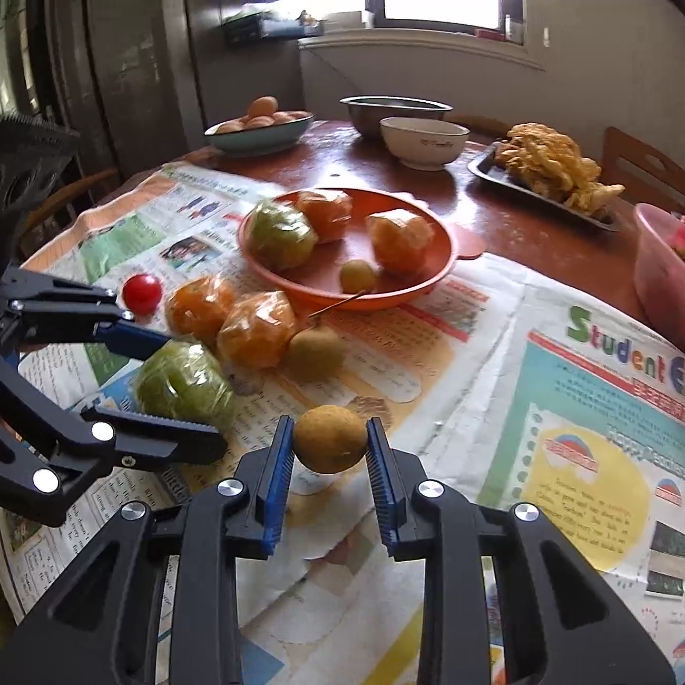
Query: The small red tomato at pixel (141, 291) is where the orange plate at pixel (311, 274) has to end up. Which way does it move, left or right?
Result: left
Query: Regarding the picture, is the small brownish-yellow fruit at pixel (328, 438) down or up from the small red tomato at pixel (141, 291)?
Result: down
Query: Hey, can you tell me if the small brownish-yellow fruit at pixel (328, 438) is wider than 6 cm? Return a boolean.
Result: false
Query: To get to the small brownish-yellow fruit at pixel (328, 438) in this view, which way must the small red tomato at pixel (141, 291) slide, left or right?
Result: right
